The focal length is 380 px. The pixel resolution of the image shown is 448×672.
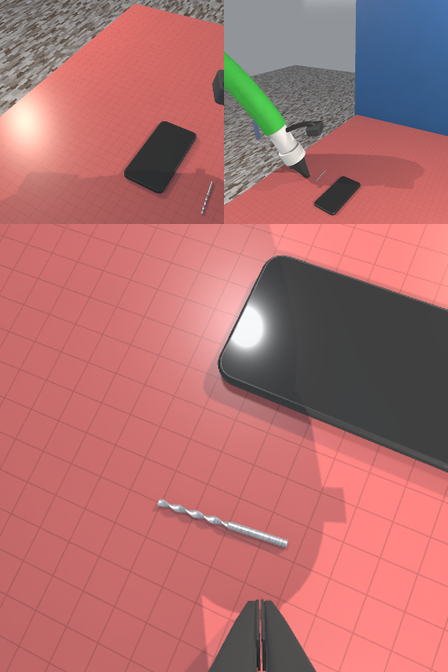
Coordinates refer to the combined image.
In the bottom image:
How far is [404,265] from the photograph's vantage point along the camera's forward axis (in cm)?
18.2

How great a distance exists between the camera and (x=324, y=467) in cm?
17.1

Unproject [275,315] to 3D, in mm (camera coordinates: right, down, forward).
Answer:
(25, -64, 180)

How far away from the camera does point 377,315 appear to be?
0.171m

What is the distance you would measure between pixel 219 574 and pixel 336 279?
0.489 feet

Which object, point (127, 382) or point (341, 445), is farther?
point (127, 382)

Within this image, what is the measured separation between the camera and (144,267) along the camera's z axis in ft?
0.676

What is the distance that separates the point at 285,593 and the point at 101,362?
0.475 ft

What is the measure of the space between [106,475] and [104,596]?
2.19 inches

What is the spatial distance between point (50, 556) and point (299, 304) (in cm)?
16.8

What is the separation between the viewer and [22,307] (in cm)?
21.4

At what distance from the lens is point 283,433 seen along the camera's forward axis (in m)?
0.177

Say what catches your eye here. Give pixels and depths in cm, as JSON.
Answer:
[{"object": "phone", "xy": [394, 371], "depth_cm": 16.5}]

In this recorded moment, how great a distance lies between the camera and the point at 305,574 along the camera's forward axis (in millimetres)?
163

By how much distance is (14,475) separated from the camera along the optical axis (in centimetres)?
19.5

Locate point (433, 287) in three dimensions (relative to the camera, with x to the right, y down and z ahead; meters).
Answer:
(0.103, -0.079, 0.178)
